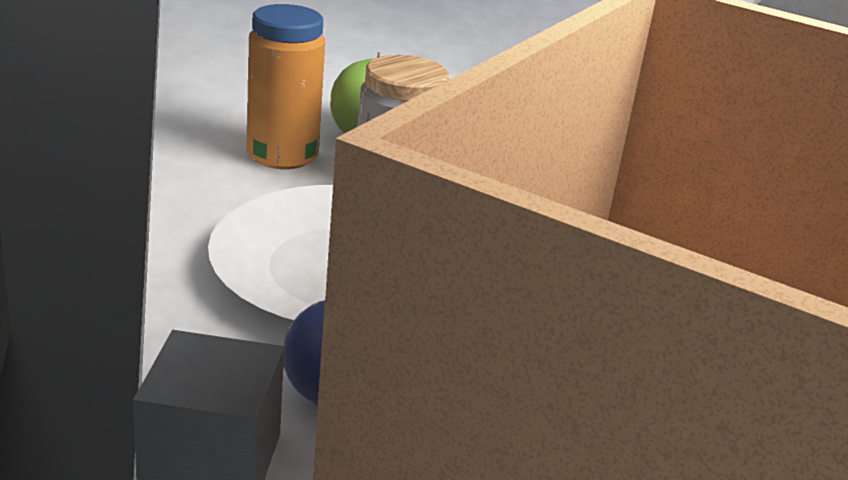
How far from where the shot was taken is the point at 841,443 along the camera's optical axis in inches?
15.60

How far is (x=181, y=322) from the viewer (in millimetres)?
713

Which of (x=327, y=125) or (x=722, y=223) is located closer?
(x=722, y=223)

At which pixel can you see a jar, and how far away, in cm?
(285, 85), 87.9 cm

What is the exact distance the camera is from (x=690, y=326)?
16.20 inches

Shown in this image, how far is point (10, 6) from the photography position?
10.947 ft

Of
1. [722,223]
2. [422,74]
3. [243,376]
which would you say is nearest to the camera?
[243,376]

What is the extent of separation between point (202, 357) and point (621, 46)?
0.352 meters

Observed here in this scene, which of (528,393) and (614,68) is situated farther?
(614,68)

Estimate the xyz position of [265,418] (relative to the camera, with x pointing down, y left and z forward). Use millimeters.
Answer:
(95, 85, 566)

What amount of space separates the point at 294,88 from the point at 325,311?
0.405 metres

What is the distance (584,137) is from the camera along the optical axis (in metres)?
0.720

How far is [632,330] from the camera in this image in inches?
16.78

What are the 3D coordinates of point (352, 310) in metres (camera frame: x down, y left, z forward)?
(0.034, 0.034, 0.506)

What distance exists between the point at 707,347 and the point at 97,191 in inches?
84.02

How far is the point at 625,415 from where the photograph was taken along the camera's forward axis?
444 mm

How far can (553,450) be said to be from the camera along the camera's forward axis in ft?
1.550
